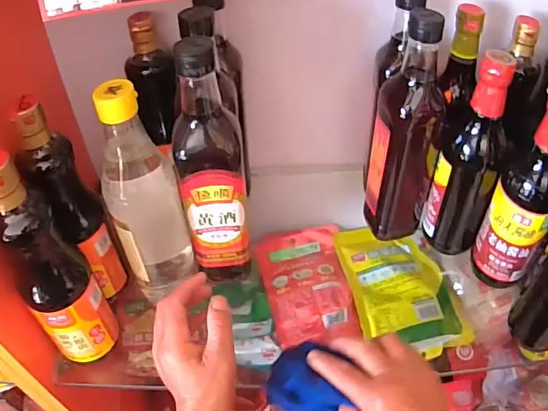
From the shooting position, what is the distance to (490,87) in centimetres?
39.9

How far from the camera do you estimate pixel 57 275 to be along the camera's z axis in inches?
14.44

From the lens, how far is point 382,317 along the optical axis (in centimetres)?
63.0

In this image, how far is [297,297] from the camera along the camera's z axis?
0.656 metres

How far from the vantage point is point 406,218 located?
1.819ft

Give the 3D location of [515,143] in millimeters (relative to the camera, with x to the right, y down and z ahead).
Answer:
(253, -68, 473)

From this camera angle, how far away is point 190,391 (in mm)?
387

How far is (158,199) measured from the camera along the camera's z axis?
421mm

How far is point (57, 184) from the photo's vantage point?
0.391m

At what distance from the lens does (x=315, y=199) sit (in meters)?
0.705
